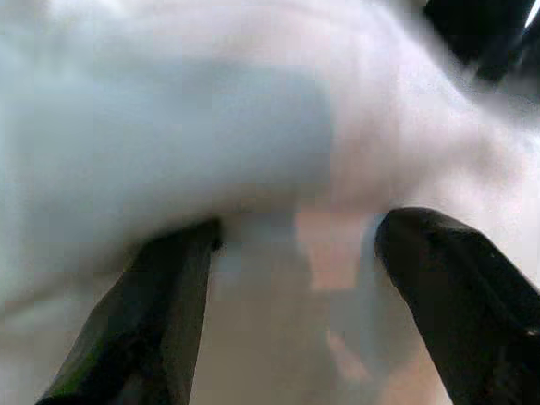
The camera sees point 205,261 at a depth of 73 mm.
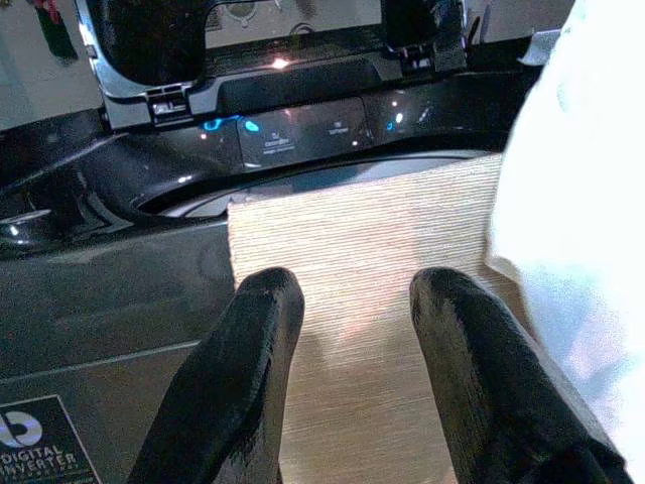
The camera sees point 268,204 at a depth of 166 mm.
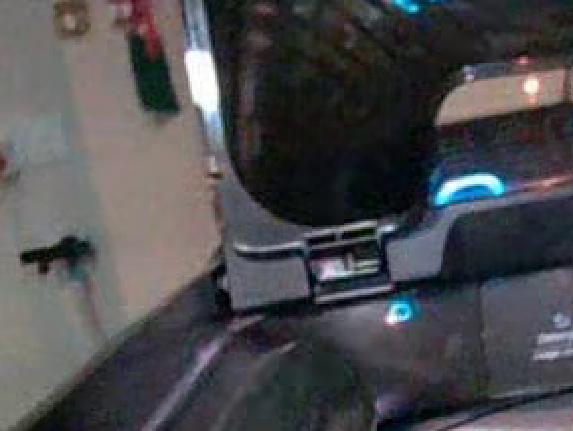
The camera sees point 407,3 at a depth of 450 mm.
